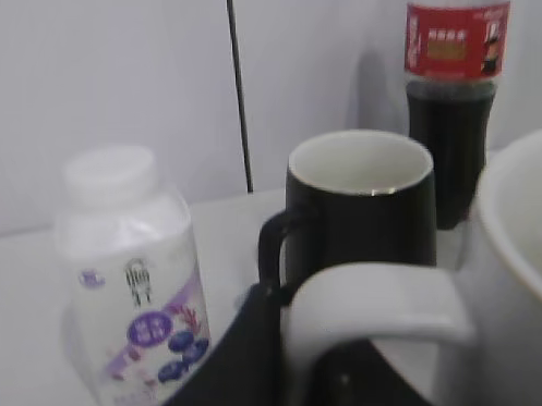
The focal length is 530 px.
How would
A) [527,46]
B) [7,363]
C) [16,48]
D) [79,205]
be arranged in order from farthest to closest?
[527,46], [16,48], [7,363], [79,205]

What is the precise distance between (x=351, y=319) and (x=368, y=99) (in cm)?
38.7

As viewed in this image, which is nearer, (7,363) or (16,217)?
(7,363)

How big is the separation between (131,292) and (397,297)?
17.1 cm

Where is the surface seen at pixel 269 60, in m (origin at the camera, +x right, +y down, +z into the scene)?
(-0.001, -0.109, 0.406)

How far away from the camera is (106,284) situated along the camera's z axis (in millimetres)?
226

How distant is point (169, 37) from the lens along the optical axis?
0.379 metres

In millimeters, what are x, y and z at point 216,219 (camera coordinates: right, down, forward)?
(-43, 13, 420)

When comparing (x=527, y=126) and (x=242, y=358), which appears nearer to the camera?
(x=242, y=358)

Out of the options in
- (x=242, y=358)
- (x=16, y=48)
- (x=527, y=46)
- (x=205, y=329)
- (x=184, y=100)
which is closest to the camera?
(x=242, y=358)

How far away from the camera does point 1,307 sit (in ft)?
1.110

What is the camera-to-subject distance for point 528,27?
45.0 centimetres

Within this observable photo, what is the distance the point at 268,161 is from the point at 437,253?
0.519ft

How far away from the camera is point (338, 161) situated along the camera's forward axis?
1.064 ft

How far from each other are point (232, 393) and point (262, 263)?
0.649 ft

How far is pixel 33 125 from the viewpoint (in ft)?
1.259

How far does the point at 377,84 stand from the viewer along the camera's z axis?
1.445 feet

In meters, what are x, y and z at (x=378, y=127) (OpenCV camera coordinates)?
(0.094, -0.065, 0.461)

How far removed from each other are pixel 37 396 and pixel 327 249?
0.534 feet

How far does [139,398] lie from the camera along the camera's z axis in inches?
10.11

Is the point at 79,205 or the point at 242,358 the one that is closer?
the point at 242,358

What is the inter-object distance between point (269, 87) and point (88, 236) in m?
0.233

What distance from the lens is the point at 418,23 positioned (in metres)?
0.329
